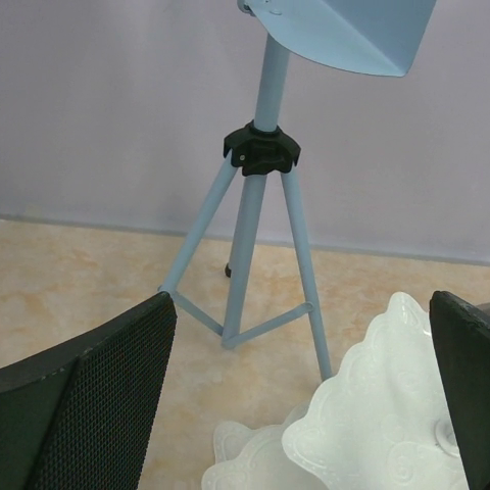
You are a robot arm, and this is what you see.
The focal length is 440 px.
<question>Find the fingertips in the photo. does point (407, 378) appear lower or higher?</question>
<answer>lower</answer>
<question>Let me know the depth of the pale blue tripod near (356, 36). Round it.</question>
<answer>16cm</answer>
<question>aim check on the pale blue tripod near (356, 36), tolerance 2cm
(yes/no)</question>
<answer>no</answer>
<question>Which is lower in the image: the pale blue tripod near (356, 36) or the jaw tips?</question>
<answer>the jaw tips</answer>
